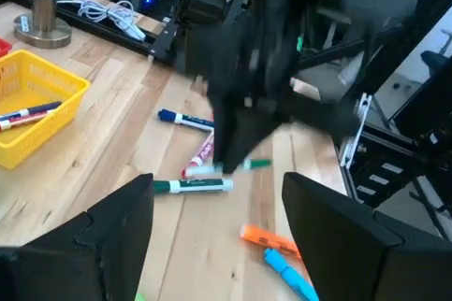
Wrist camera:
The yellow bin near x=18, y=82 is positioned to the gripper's left.
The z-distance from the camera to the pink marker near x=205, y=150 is eighteen inches.
